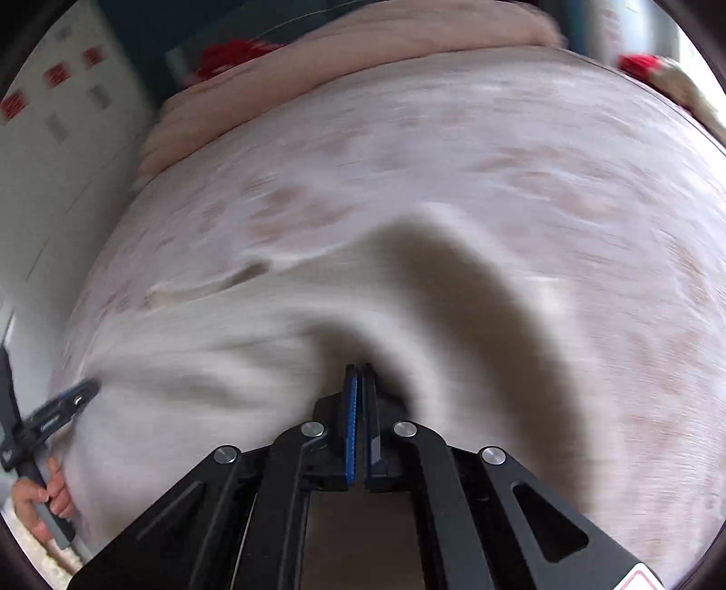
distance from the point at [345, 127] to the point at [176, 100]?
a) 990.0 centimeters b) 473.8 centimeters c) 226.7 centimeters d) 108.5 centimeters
d) 108.5 centimeters
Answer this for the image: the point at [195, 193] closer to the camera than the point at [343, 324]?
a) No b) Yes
a) No
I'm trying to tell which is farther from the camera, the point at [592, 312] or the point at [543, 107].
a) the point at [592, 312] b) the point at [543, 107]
b) the point at [543, 107]
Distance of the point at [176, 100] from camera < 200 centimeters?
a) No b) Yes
b) Yes
